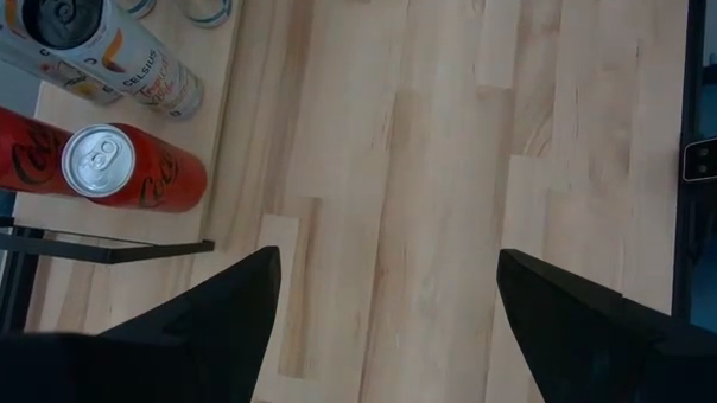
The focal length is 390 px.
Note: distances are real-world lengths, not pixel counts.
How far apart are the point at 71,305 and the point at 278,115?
31.7 cm

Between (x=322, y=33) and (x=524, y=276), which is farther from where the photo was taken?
(x=322, y=33)

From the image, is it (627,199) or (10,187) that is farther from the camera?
(627,199)

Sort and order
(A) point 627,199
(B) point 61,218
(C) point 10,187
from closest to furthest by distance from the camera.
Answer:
(C) point 10,187 < (B) point 61,218 < (A) point 627,199

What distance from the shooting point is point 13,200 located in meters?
0.420

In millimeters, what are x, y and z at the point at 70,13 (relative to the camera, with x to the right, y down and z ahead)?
(-191, -125, 256)

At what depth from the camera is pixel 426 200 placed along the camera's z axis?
0.439m

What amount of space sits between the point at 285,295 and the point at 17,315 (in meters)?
0.299

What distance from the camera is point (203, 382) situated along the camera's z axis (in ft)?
0.204

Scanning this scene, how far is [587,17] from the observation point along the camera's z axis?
0.456 metres

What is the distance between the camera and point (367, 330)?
42.6 cm

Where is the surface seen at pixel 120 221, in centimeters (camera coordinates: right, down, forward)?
(-24.5, 2.0, 39.7)

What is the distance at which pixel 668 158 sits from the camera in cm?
43.9

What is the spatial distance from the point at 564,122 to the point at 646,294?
8.52 inches

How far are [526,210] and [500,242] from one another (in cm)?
4.8

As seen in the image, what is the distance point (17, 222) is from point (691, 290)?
74.0 cm

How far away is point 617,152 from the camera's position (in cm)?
44.1

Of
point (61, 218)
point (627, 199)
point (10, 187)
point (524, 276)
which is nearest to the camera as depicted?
point (524, 276)

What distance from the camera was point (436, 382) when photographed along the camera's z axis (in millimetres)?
420

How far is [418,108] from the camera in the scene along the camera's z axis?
0.449 meters

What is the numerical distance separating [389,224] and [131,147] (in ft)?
0.864

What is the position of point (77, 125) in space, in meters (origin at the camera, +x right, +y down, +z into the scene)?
(-0.297, -0.081, 0.408)
